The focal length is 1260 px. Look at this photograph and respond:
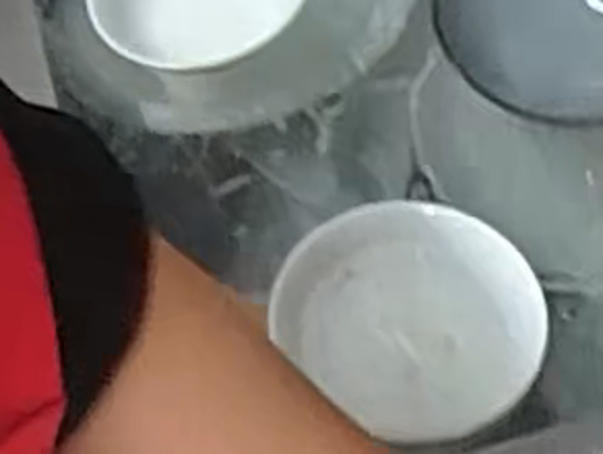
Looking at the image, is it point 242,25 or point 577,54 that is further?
point 242,25

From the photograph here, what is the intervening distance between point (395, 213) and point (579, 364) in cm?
11.7

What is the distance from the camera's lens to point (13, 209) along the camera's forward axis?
31.5cm

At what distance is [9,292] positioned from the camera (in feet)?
1.02

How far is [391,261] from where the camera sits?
0.64 metres

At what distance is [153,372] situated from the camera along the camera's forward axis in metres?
0.39

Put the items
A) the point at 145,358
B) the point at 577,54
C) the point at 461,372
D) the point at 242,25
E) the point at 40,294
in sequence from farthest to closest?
1. the point at 242,25
2. the point at 577,54
3. the point at 461,372
4. the point at 145,358
5. the point at 40,294

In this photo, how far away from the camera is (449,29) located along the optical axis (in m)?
0.69

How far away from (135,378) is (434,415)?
26.0cm

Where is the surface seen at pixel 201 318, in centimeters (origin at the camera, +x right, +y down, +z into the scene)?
(-3.2, 2.9, 39.8)

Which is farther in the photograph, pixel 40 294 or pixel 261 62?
pixel 261 62

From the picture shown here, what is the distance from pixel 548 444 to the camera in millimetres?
545

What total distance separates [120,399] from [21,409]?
7.6cm

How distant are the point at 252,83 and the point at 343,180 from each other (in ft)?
0.34

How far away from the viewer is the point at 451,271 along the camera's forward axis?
2.071 ft

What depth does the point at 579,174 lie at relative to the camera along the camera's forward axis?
66.8 centimetres

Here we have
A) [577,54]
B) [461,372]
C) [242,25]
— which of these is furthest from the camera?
[242,25]

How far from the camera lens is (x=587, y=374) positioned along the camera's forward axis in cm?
60.1

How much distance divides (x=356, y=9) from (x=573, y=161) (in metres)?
0.18

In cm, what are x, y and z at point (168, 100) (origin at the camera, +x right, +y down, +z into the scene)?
(-7.9, -7.5, 74.0)

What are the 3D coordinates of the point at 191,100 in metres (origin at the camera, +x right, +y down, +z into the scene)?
(-0.065, -0.075, 0.738)

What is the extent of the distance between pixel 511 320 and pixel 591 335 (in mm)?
39

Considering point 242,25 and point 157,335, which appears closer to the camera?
point 157,335
